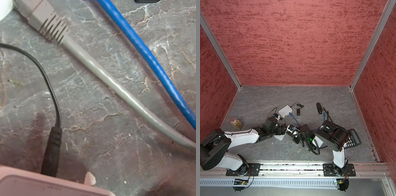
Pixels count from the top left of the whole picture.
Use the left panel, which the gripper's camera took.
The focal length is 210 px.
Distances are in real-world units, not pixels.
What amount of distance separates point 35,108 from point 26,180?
0.140 feet

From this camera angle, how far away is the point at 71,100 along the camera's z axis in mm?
131

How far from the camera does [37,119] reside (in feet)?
0.379

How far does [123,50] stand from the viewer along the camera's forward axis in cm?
16.6

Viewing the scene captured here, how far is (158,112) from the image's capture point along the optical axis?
0.174 metres

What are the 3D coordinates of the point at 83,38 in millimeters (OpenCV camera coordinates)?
(-11, -38, 147)

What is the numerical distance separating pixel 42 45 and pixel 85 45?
3.2cm

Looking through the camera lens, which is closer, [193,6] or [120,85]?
[120,85]

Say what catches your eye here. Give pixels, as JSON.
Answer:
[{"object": "blue cable", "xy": [137, 43]}, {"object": "grey cable", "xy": [89, 58]}]

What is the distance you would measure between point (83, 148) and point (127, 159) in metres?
0.035

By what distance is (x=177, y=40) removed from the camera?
0.670ft

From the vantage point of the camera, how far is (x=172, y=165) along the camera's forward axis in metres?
0.172

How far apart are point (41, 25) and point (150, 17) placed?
10.7 cm

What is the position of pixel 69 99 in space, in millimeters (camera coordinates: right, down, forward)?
(-19, 1, 130)

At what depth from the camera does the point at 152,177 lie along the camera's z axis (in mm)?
158

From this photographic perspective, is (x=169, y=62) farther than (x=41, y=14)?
Yes

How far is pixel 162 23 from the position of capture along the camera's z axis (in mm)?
198

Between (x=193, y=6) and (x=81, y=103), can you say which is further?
(x=193, y=6)
